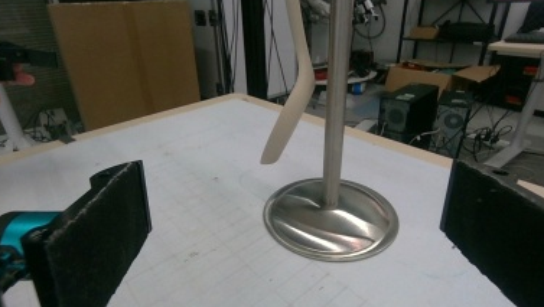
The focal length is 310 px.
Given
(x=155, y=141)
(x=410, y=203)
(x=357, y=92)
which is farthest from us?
(x=357, y=92)

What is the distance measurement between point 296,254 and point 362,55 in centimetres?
353.7

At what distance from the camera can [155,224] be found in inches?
13.72

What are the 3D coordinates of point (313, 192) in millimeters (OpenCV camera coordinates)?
(51, 48, 384)

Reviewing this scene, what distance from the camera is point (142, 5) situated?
72.90 inches

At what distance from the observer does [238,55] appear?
1.801 meters

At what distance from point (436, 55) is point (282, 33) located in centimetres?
172.3

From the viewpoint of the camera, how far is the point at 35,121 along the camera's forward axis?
7.258 feet

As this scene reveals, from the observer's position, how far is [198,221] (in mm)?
351

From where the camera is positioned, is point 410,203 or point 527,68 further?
point 527,68

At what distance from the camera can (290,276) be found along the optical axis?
277 mm

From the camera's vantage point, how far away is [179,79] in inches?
84.35

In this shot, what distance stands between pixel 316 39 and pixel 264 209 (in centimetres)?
342.2

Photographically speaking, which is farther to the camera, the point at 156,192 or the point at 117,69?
the point at 117,69

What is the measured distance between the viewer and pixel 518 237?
0.222ft

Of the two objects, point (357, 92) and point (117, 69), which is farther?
point (357, 92)

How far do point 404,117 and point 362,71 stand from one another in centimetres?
189.0

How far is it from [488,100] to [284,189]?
2836mm

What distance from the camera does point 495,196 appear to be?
72 mm

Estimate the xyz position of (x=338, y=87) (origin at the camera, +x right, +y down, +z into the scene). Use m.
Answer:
(0.060, -0.060, 0.288)

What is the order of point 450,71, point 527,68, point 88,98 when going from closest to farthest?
point 88,98 → point 527,68 → point 450,71

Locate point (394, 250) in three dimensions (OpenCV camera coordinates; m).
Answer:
(0.117, 0.093, 0.302)

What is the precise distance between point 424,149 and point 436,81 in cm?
90.6
